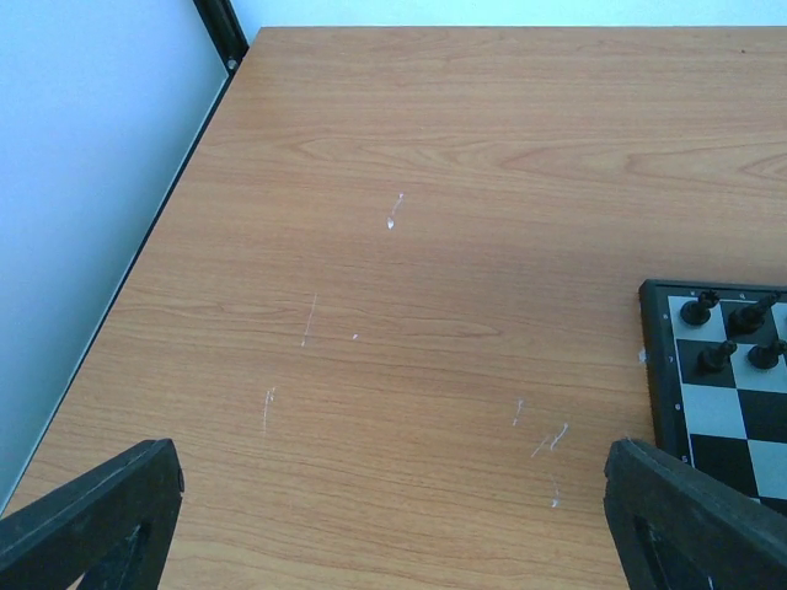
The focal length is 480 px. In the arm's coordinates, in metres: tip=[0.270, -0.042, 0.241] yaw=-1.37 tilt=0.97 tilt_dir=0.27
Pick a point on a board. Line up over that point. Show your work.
Board: pixel (719, 420)
Going straight down, the gripper lands at: (430, 544)
Error right in the picture ≈ 0.180 m
Error up in the picture ≈ 0.065 m
Picture right, in the arm's axes = (cos(yaw), sin(yaw)) = (cos(-1.37), sin(-1.37)) = (0.199, -0.980)
Picture up, in the arm's axes = (-sin(yaw), cos(yaw)) = (0.980, 0.199)
Move = error right × picture right + error up × picture up = 0.180 × (0.199, -0.980) + 0.065 × (0.980, 0.199) = (0.100, -0.163) m
New position = tip + move = (0.270, -0.042) + (0.100, -0.163) = (0.370, -0.205) m
Length of the move = √(0.100² + (-0.163)²) = 0.191 m
Lined up to begin with (within 0.02 m)? 0.191 ≥ 0.02, so no
